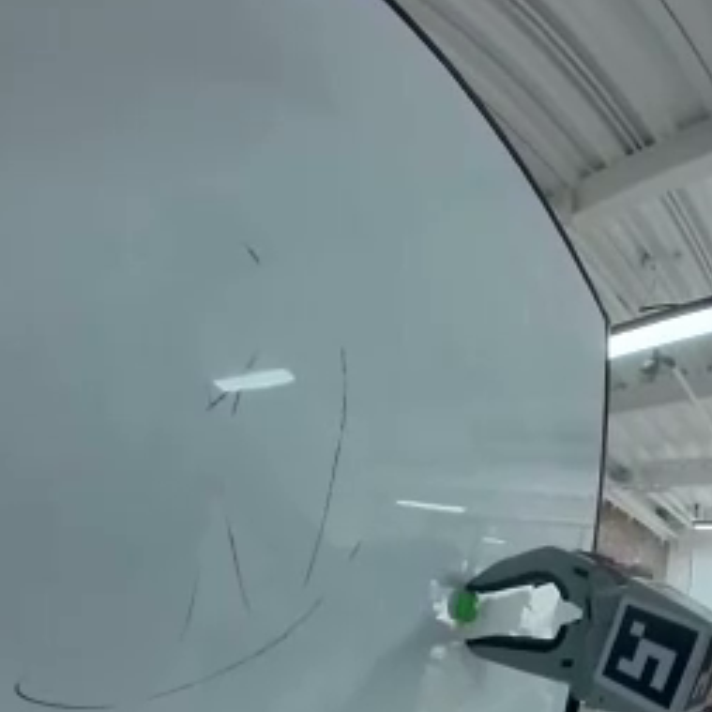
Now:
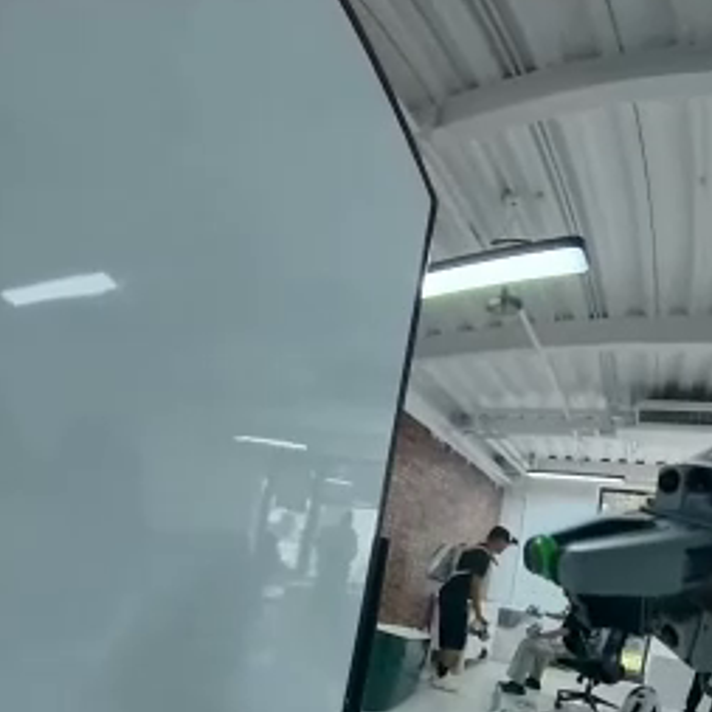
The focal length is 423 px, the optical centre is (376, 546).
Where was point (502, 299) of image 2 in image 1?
[655, 360]
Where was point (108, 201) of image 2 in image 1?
[464, 418]
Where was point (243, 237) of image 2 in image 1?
[517, 416]
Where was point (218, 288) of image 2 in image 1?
[510, 456]
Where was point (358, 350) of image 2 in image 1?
[575, 469]
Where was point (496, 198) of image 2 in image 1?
[637, 264]
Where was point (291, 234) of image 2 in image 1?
[537, 401]
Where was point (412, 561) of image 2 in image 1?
hidden
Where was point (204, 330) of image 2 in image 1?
[505, 485]
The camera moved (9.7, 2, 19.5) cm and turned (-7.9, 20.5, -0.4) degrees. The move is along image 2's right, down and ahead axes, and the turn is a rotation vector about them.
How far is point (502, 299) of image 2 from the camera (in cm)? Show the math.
Same point in image 1: (655, 360)
Lens distortion: too large to triangulate
Estimated depth ≈ 211.5 cm
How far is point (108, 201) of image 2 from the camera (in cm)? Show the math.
Same point in image 1: (464, 418)
Lens distortion: too large to triangulate
Estimated depth ≈ 17.4 cm
